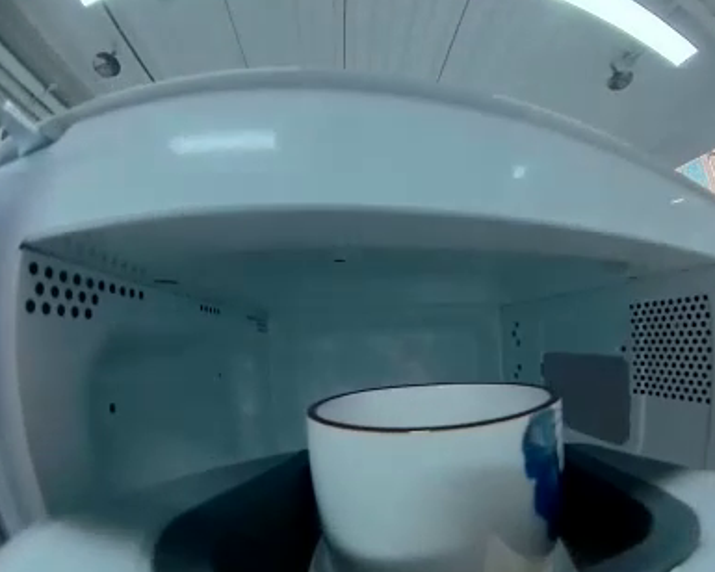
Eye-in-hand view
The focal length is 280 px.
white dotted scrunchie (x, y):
can't see any white dotted scrunchie
the white cup @ 431,498 z distance from camera:
47 millimetres
the spot at 454,160 distance from viewpoint:
67 millimetres
